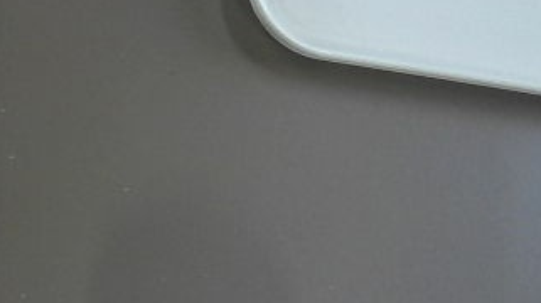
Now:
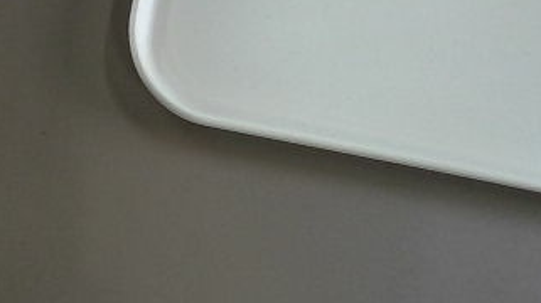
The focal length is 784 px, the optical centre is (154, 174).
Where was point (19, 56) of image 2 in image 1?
[144, 2]
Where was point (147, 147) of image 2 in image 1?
[265, 82]
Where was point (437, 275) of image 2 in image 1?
[529, 188]
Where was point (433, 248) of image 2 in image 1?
[525, 164]
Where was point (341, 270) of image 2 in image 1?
[444, 187]
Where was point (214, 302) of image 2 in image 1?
[334, 220]
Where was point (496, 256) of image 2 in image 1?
out of view
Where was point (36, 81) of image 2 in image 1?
[161, 25]
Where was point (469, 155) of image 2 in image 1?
out of view
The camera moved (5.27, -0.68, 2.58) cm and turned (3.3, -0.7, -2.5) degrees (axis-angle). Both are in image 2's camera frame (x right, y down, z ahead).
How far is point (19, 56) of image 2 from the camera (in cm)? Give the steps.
Match in image 1: (144, 2)
Lens distortion: small
Without the rotation = (144, 2) rotated by (-3.3, 0.7, 2.5) degrees = (160, 49)
Shift in x = 160 - 19 = 141 px
Pixels from centre = 160 - 154 = 6 px
Depth = (focal length * move right - pixels from centre * move ahead) / shift = (784 * 5.27 - 6 * 2.58) / 141 = (4131.68 - 15.48) / 141 = 4116.2 / 141 = 29.2 cm
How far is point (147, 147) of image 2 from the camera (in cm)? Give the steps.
Match in image 1: (265, 82)
Lens distortion: small
Without the rotation = (265, 82) rotated by (-3.3, 0.7, 2.5) degrees = (277, 132)
Shift in x = 277 - 147 = 130 px
Pixels from centre = 277 - 154 = 123 px
Depth = (focal length * move right - pixels from centre * move ahead) / shift = (784 * 5.27 - 123 * 2.58) / 130 = (4131.68 - 317.34) / 130 = 3814.34 / 130 = 29.3 cm
